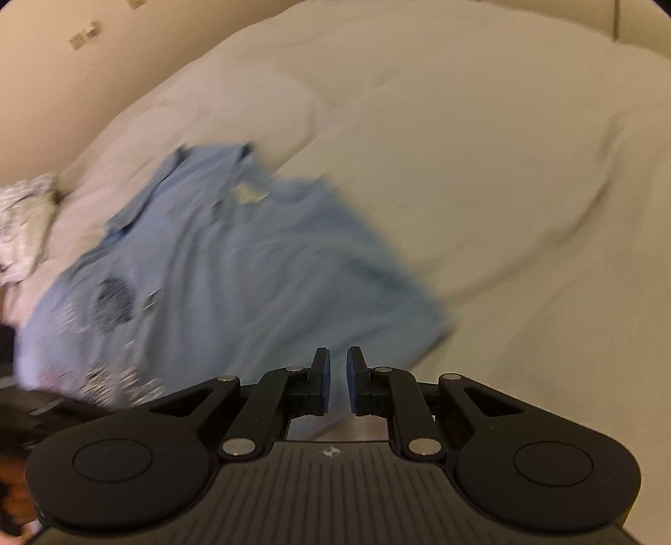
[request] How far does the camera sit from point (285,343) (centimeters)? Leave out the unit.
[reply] 20.0
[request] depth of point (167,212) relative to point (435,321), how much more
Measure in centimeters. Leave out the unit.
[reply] 15.8
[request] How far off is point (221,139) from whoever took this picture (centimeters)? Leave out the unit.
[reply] 37.2
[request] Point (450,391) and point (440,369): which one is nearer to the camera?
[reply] point (450,391)
